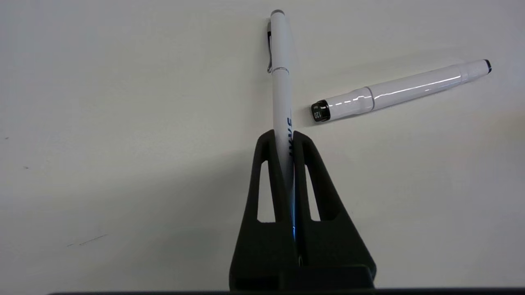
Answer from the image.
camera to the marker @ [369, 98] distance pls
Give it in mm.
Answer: 165 mm
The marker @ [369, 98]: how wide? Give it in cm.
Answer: 1.5 cm
